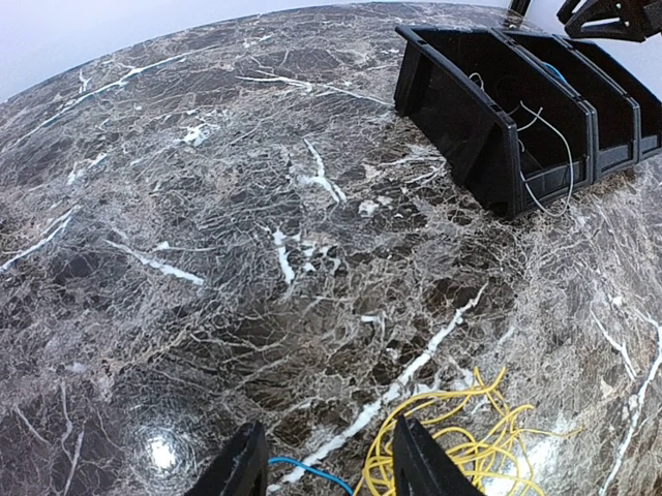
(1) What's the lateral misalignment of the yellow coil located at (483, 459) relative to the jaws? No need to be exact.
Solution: It's 9 centimeters to the right.
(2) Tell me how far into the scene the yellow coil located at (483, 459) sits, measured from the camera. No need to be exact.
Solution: About 16 centimeters from the camera.
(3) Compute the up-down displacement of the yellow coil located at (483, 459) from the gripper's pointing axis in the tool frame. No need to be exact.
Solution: That's 9 centimeters down, gripper frame.
